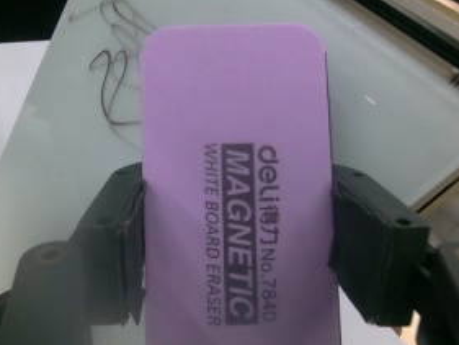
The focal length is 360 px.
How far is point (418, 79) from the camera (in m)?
0.101
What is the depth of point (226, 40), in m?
0.087
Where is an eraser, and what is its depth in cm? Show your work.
Position in the image: (240, 304)
Opposite edges: (146, 197), (329, 193)
Apparent size = √((329 - 146)² + (197 - 193)²) = 183 px
Actual size ≈ 4.4 cm
Depth = focal length · actual size / apparent size = 360 · 4.4 / 183 = 8.7 cm
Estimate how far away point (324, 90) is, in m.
0.084
